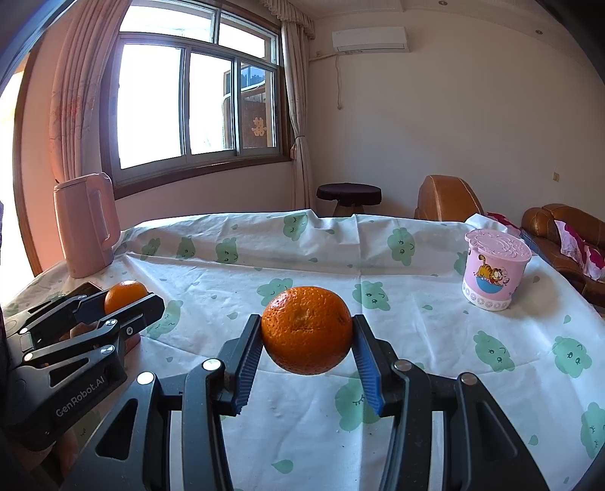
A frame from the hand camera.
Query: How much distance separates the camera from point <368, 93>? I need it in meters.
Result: 1.851 metres
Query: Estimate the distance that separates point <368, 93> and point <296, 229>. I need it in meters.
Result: 2.304 metres
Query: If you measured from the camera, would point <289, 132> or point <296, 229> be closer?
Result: point <296, 229>
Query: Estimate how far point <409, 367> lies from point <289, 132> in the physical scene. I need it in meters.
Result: 2.426 metres
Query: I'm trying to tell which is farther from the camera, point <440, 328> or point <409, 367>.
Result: point <440, 328>
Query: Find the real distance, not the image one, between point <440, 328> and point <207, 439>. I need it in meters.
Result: 0.249 metres
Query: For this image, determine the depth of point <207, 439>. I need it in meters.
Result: 0.042 metres
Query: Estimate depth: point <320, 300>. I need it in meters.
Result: 0.106 metres
